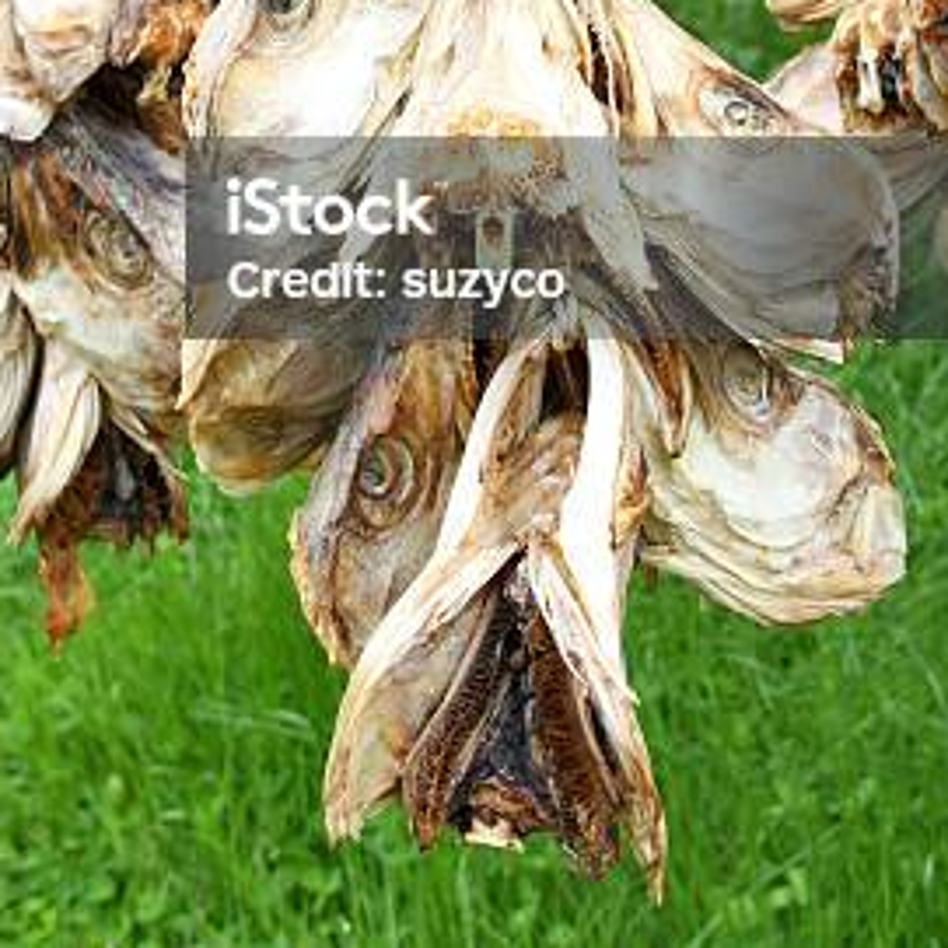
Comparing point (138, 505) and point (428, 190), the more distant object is point (138, 505).
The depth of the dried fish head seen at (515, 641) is 2.41 meters.
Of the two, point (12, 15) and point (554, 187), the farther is point (12, 15).
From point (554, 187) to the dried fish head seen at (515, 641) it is 0.23 meters.
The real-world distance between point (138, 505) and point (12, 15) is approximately 0.33 meters.
